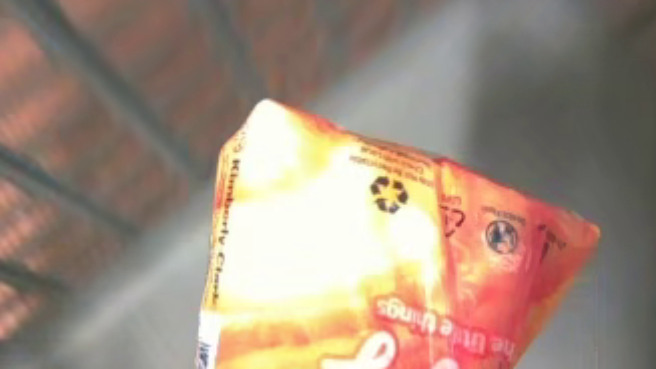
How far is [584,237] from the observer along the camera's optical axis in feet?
0.271

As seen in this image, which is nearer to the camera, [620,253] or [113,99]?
[113,99]

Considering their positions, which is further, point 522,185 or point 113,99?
point 522,185

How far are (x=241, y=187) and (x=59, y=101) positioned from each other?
12.7cm

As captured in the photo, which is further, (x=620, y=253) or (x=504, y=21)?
(x=504, y=21)

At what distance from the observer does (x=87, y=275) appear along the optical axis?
26.6cm

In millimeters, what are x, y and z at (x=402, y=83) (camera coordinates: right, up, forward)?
(34, 46, 303)

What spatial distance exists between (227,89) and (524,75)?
0.148 meters

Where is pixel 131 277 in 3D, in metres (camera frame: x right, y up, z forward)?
(-0.086, -0.041, 0.281)

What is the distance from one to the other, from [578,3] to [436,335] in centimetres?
26.8

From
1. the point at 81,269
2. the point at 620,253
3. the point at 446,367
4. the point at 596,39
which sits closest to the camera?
the point at 446,367

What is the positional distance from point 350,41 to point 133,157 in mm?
99

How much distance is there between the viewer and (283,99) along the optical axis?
264 millimetres

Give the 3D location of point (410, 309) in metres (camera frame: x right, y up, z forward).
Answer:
(0.009, -0.014, 0.070)

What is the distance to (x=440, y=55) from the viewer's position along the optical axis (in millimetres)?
306

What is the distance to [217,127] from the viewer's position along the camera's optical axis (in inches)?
9.74

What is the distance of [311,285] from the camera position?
0.070 m

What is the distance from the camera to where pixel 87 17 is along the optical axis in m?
0.165

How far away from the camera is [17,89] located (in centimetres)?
16.7

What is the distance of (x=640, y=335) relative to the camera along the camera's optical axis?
0.268 metres

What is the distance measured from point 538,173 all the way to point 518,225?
227 mm

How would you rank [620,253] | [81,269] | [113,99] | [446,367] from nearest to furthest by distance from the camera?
[446,367] < [113,99] < [81,269] < [620,253]

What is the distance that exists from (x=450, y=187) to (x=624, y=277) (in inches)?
9.20
